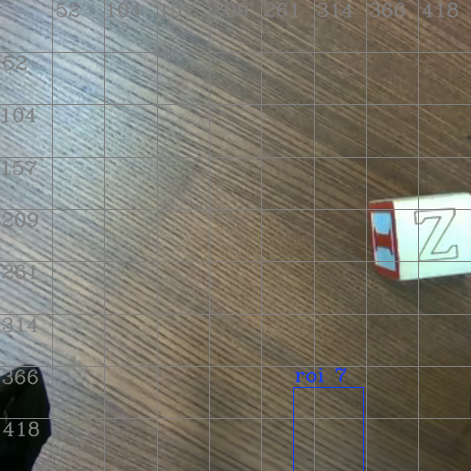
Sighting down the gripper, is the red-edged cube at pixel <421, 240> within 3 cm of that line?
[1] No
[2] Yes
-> 1
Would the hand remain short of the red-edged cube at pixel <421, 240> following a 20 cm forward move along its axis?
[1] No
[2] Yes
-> 1
